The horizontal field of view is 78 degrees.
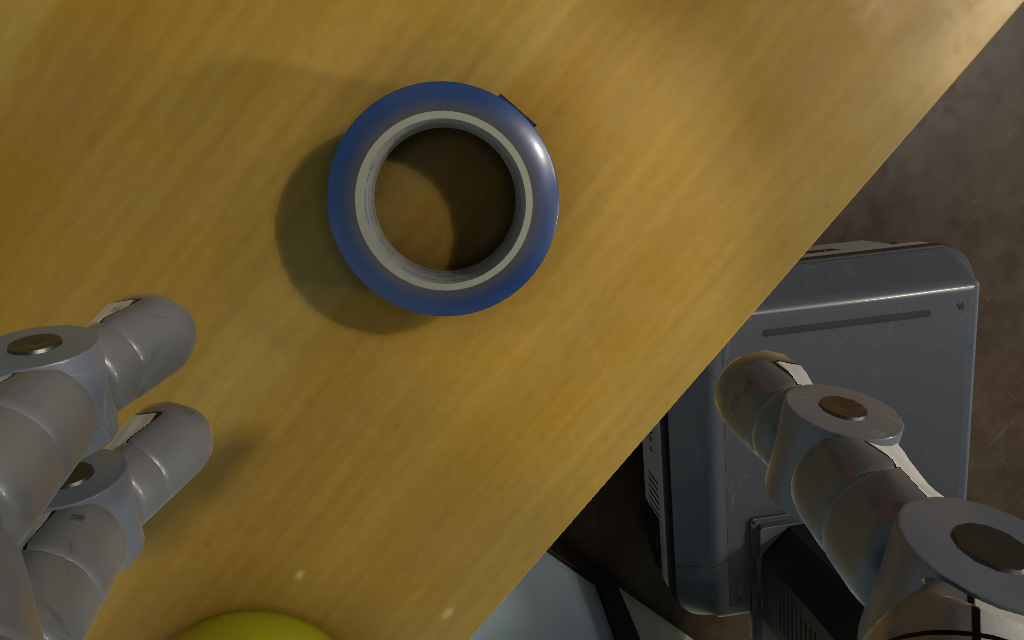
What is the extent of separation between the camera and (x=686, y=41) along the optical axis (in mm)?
337

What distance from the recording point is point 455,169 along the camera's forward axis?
13.36 inches

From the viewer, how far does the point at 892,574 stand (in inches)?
3.09

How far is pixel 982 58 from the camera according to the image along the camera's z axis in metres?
1.083

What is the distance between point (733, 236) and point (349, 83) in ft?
0.740

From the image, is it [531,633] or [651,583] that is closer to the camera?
[531,633]

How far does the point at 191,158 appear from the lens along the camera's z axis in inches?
12.82

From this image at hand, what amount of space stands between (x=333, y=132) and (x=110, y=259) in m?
0.135

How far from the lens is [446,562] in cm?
38.7

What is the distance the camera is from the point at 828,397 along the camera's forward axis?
11.0 cm

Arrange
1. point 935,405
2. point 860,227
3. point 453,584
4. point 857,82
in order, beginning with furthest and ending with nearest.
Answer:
point 860,227, point 935,405, point 453,584, point 857,82

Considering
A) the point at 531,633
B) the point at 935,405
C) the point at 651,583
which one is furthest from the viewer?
the point at 651,583

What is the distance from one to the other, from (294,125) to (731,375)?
0.277 metres

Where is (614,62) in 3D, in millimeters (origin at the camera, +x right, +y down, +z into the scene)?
(54, -136, 336)

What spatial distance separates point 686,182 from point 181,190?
0.885ft

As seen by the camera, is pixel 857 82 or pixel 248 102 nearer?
pixel 248 102

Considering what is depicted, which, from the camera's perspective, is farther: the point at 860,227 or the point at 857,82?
the point at 860,227

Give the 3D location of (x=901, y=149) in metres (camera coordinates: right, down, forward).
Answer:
(0.678, -0.297, 1.102)

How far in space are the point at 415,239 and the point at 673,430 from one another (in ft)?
2.321

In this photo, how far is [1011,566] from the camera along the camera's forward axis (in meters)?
0.072

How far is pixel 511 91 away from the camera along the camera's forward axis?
334 mm

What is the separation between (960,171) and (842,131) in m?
0.991

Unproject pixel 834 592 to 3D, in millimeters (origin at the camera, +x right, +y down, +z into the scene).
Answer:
(401, 339, 787)
